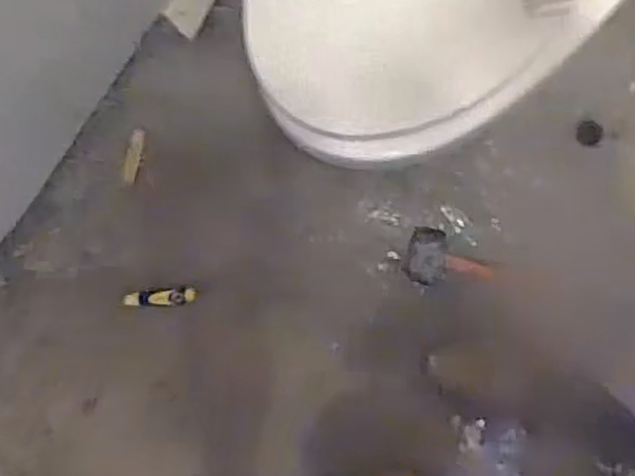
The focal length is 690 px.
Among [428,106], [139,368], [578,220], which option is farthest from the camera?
[139,368]

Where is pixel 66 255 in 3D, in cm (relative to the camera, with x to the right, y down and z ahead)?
(-45.9, 2.9, 129.8)

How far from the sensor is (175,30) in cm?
126.2

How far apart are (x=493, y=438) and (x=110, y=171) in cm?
85.2

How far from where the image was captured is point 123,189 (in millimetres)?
1300

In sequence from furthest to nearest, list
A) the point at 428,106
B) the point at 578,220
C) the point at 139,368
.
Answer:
1. the point at 139,368
2. the point at 578,220
3. the point at 428,106

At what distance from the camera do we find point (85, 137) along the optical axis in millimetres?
1284

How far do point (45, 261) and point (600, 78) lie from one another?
1.042 meters

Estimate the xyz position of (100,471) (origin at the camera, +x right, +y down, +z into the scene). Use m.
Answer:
(-0.399, 0.428, 1.344)

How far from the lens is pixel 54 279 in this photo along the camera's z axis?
130.6 cm

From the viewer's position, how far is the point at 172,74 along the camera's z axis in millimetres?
1281

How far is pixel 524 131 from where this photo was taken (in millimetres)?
1189

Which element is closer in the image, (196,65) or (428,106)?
(428,106)

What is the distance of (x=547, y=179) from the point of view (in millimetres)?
1212

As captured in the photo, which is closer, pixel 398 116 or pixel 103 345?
pixel 398 116

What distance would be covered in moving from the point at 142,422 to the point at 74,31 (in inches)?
28.93

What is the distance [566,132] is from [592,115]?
0.171 feet

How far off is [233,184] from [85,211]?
0.895 feet

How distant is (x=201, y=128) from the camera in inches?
51.42

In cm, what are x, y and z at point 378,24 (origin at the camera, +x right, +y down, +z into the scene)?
(6.9, -24.2, 76.3)

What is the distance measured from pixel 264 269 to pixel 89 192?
0.357 meters

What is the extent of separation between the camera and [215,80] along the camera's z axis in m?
1.286

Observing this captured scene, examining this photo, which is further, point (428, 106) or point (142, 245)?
point (142, 245)
